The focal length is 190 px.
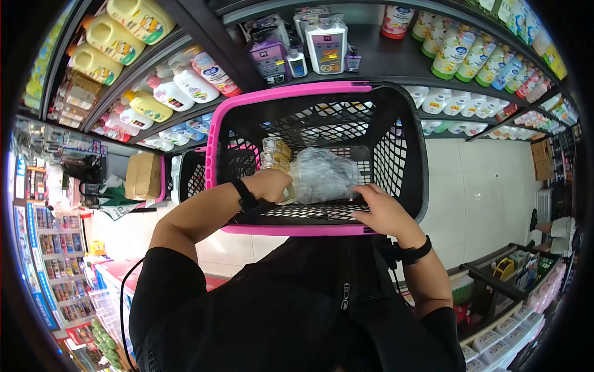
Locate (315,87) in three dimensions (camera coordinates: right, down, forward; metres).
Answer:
(0.045, -0.240, 0.438)

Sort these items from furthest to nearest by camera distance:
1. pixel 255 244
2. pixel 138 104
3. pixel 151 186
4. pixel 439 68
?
pixel 255 244, pixel 151 186, pixel 138 104, pixel 439 68

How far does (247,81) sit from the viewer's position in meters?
0.51

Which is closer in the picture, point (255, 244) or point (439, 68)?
point (439, 68)

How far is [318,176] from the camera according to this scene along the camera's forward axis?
837 millimetres

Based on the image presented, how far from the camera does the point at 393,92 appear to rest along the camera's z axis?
395 mm

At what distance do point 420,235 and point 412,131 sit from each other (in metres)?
0.26

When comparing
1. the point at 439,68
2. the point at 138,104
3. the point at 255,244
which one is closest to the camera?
the point at 439,68

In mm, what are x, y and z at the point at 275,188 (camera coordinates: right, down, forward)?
(-51, 13, 445)

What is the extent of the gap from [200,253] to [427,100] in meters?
1.89

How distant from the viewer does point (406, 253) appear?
0.31 metres

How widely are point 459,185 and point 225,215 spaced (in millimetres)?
1630

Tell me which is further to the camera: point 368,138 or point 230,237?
point 230,237

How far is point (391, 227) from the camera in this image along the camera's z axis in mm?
331

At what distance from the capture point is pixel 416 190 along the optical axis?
0.40 m

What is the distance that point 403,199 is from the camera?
47.7cm

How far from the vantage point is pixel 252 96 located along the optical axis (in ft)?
1.57

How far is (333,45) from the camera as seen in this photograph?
15.64 inches

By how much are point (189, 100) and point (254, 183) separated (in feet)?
1.48

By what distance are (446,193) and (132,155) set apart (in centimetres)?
233.7

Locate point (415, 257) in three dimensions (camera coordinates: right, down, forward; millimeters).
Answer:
(229, 144, 297)

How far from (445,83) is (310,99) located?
0.50 m
